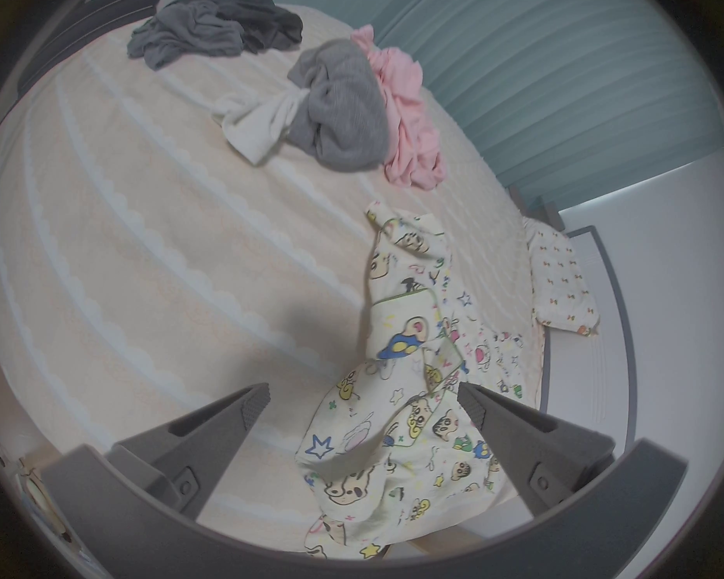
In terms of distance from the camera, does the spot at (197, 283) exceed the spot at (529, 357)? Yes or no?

no

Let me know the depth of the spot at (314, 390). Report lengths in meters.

0.168

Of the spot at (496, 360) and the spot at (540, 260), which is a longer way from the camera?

spot at (540, 260)

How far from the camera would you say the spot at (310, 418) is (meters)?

0.160

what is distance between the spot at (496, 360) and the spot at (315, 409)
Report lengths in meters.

0.390

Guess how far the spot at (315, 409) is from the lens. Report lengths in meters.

0.164

